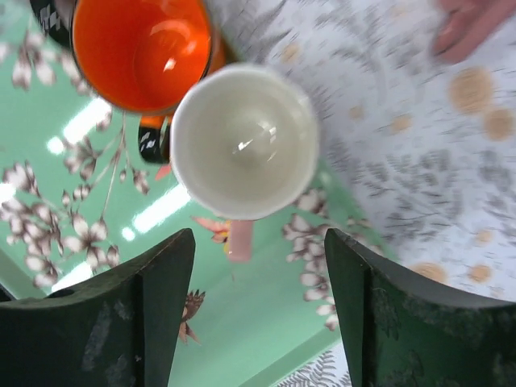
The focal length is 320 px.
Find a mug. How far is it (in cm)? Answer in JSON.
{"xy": [244, 129], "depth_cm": 20.8}
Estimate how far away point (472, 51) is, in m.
0.22
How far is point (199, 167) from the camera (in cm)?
18.2
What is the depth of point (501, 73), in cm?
27.3
